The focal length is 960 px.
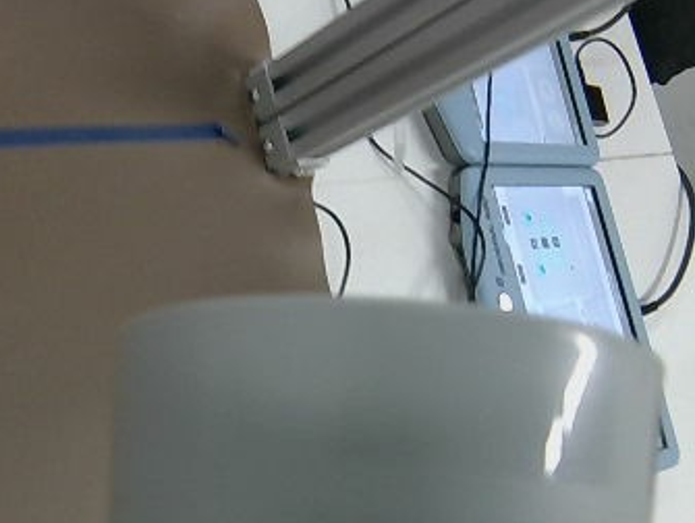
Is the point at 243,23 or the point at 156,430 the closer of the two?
the point at 156,430

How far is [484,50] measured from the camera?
0.466 metres

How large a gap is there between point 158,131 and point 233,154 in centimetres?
5.1

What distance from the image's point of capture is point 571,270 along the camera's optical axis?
90.9cm

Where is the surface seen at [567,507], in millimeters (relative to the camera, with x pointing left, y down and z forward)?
(-28, 31, 124)

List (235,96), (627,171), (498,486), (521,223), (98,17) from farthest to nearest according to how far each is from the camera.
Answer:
(627,171)
(521,223)
(235,96)
(98,17)
(498,486)

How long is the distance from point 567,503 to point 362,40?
1.370 ft

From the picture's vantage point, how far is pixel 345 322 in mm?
118

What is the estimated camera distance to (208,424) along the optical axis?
0.123 meters

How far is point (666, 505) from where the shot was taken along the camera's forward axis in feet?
3.170

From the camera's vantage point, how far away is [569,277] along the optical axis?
2.968ft

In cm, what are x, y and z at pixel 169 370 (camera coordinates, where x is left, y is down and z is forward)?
(2.4, 1.5, 12.8)

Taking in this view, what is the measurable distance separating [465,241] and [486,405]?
0.716m

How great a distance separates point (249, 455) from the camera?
0.120 metres

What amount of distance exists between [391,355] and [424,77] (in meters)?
0.388

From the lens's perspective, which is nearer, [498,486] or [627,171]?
[498,486]

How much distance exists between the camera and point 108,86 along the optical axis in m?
0.519

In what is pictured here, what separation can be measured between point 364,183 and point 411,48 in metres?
0.305

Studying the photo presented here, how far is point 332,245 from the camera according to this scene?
0.749 meters

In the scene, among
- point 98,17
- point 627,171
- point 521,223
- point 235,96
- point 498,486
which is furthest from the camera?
point 627,171

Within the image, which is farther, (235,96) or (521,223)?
(521,223)

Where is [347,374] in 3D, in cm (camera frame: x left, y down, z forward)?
(0.0, 1.4, 11.8)

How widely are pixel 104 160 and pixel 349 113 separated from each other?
135mm
